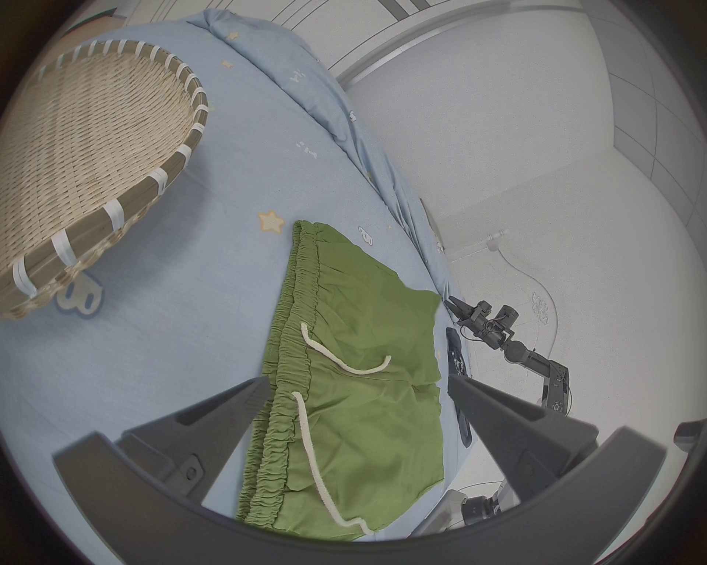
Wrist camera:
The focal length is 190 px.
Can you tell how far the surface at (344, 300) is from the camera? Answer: The range from the camera to the surface at (344, 300) is 224 mm.
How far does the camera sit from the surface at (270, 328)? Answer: The camera is separated from the surface at (270, 328) by 171 mm.
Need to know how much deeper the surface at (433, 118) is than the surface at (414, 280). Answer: Seen from the camera, the surface at (433, 118) lies further off than the surface at (414, 280) by about 488 mm.
